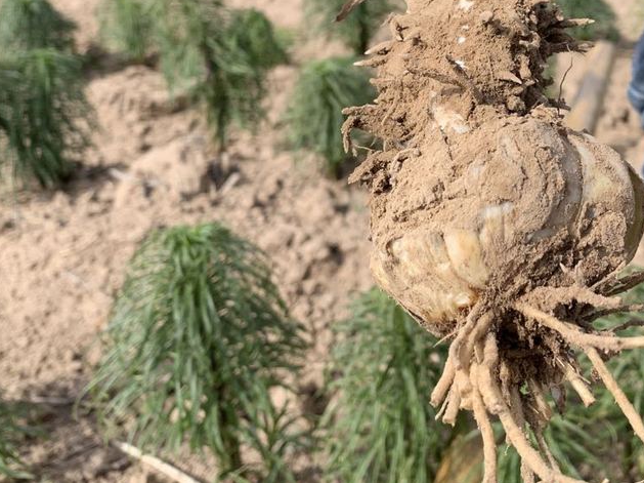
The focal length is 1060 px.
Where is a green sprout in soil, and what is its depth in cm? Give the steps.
Position in the image: (196, 346)
Edge pixels: (183, 449), (210, 223)
Size in pixels = √((210 - 183)² + (449 - 223)²) = 228 px
Actual size ≈ 20.0 cm
Depth = focal length · actual size / size in pixels = 1060 · 20.0 / 228 = 93.0 cm
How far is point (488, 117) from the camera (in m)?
0.67
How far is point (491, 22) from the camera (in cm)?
67.3
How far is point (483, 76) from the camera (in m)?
0.67
